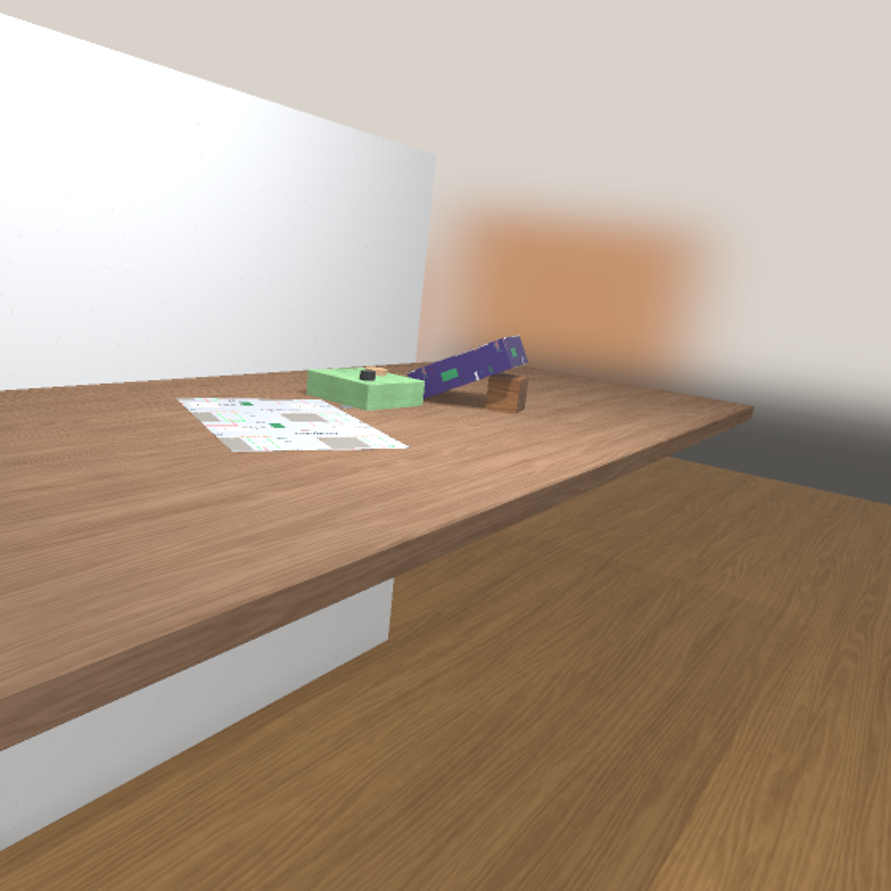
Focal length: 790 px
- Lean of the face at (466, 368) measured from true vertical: 0 deg
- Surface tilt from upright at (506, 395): 0 deg
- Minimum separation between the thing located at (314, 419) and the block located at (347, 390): 0.8cm
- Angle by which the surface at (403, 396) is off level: 90 deg
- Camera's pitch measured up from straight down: 78 deg
